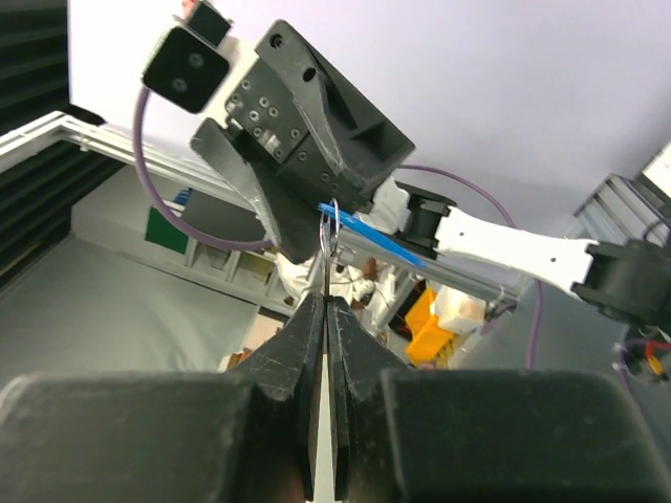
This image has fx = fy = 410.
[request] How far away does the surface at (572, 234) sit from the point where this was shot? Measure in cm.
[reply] 73.7
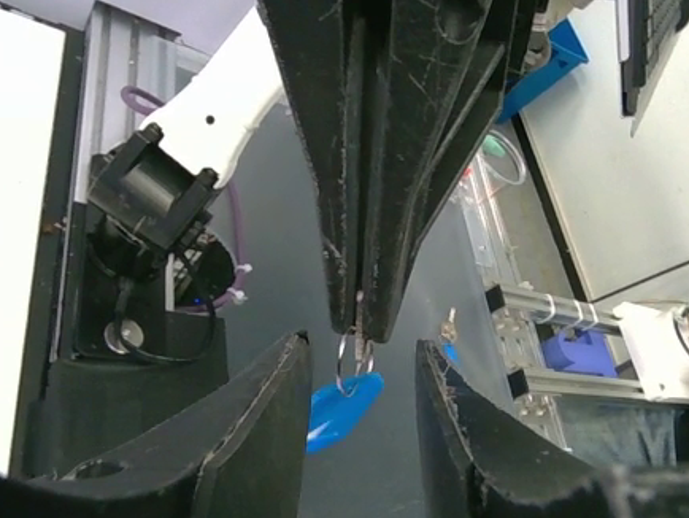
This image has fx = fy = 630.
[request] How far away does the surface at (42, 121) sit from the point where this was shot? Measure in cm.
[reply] 57.4
